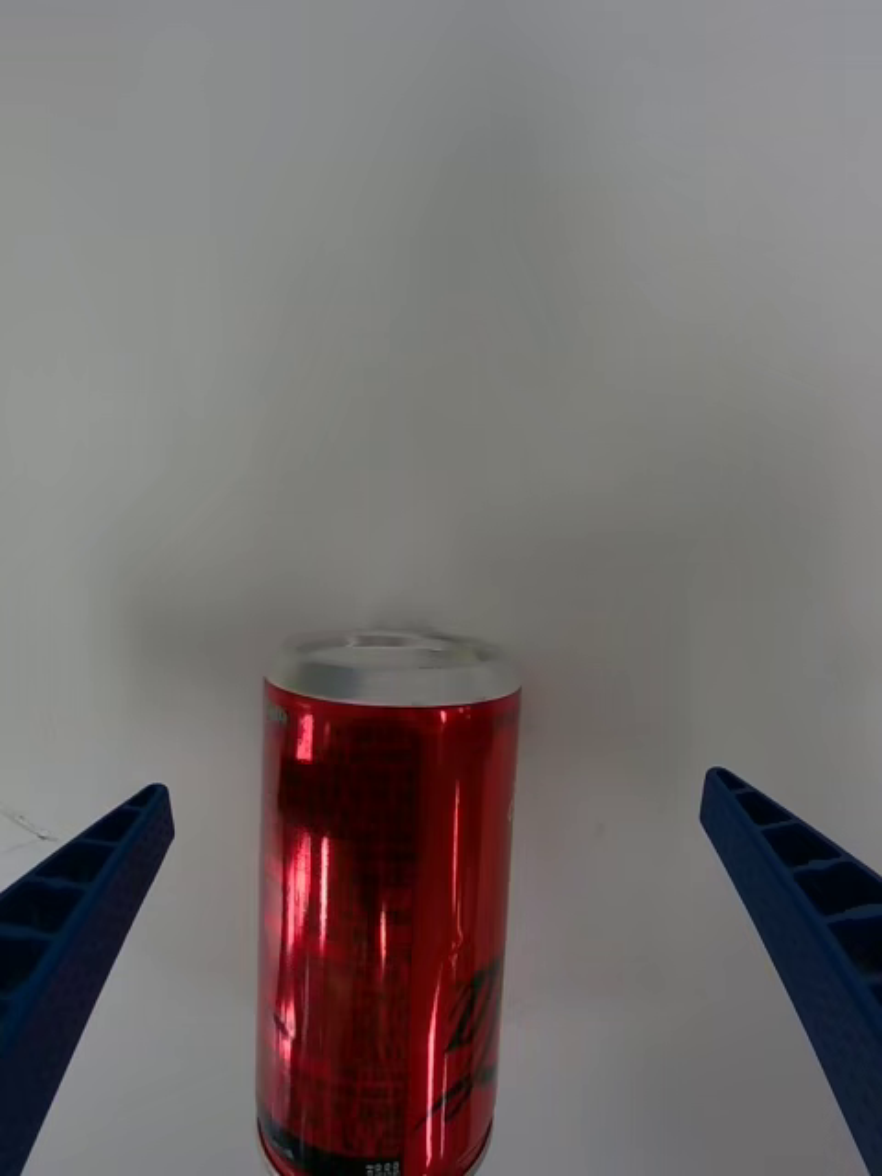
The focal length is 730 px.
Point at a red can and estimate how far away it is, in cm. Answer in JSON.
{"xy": [390, 917], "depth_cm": 12.8}
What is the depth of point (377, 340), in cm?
16.8
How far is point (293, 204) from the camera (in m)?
0.167
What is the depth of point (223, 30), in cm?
16.5
